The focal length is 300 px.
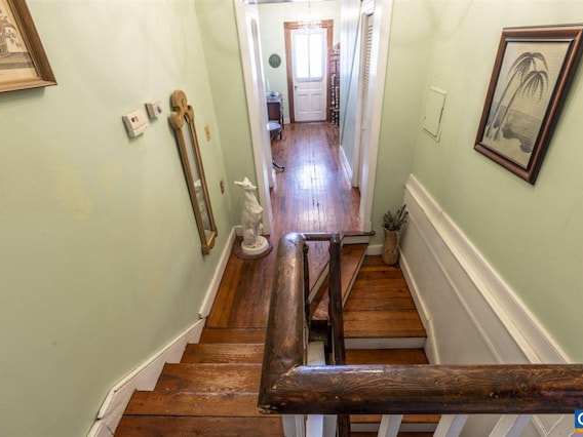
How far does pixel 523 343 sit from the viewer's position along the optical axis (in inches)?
47.1

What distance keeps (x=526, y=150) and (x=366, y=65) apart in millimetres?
2369

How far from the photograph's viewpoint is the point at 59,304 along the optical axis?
3.18 ft

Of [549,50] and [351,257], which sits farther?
[351,257]

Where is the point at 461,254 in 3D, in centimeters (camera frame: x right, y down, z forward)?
(100, 21, 171)

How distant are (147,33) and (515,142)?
6.02ft

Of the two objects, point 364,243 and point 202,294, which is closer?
point 202,294

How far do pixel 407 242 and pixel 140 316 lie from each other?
2.12 meters

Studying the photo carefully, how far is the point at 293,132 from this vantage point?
264 inches

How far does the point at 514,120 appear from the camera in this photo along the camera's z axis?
1.26m

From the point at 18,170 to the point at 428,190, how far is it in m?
2.24

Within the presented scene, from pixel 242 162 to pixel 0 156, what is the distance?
6.73 feet

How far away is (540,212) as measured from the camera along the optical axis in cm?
115

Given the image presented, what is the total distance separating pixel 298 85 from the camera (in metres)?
7.06

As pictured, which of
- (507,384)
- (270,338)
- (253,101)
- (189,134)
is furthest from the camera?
(253,101)

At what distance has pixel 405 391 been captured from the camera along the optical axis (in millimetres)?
462

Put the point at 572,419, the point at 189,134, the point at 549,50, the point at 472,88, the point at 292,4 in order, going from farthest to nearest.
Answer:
the point at 292,4
the point at 189,134
the point at 472,88
the point at 549,50
the point at 572,419

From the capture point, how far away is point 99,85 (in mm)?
1169

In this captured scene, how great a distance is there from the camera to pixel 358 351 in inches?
89.1

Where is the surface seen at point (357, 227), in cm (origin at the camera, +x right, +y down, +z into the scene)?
(69, 9, 305)

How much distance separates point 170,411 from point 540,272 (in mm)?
1613

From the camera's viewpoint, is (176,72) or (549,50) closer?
(549,50)

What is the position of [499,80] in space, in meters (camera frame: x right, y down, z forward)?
(0.98, -0.65, 1.36)
